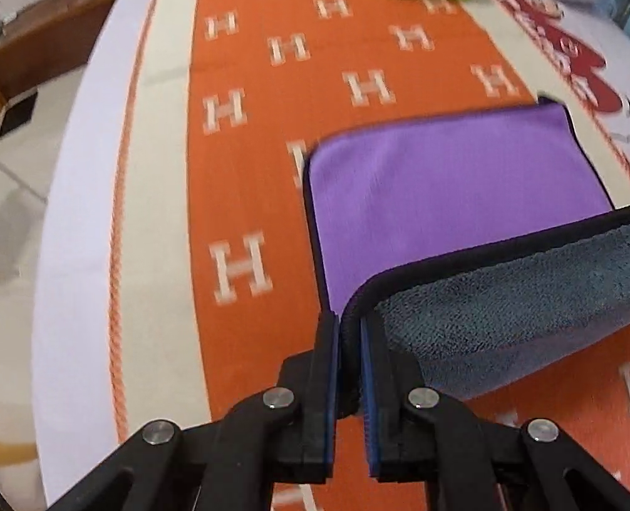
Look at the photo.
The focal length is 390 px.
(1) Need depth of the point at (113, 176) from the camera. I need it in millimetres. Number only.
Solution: 344
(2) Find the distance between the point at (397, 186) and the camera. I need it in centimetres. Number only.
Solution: 31.0
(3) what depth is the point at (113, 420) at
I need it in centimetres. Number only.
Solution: 25.1
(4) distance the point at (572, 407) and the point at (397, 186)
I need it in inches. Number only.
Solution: 9.1
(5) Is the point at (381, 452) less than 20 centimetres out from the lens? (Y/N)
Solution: Y
